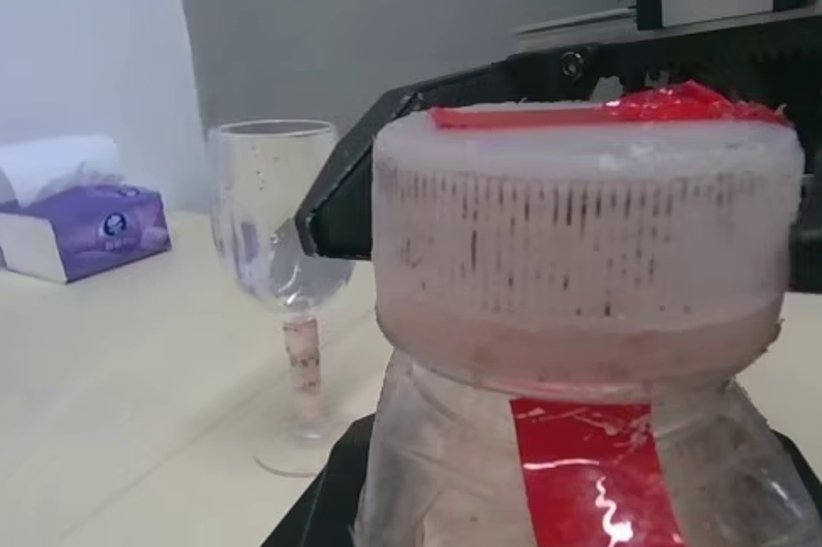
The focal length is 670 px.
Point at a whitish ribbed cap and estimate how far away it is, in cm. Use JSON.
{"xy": [613, 254], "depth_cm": 5.5}
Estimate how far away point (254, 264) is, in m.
0.307
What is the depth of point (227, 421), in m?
0.388
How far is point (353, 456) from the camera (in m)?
0.074
